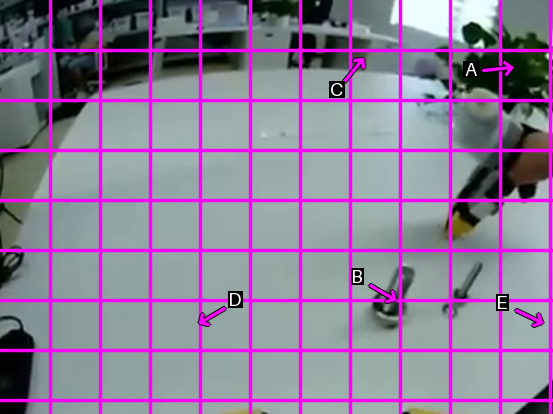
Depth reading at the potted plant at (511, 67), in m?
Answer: 0.701
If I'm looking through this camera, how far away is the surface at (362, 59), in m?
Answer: 3.107
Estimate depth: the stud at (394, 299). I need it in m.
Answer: 0.279
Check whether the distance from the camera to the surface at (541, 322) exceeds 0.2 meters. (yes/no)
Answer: yes
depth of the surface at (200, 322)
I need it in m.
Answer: 0.298
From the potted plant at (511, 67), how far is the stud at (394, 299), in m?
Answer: 0.843
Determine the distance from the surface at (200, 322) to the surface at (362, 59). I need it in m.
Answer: 3.380
